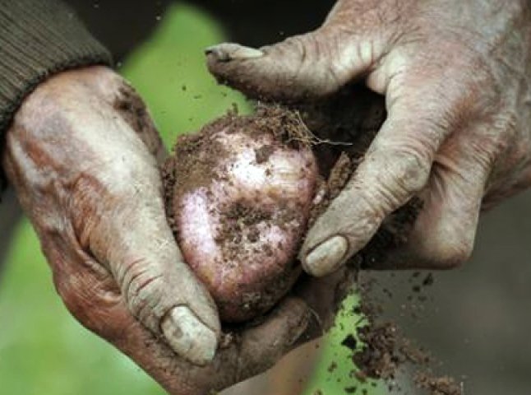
1. open gripper how much for the red-skinned potato at (243, 207)?
approximately 4.9 centimeters
2. The length of the red-skinned potato at (243, 207) is what?
approximately 7.0 centimeters
3. Looking at this photo, what's the depth of the red-skinned potato at (243, 207)?
approximately 48.8 centimeters
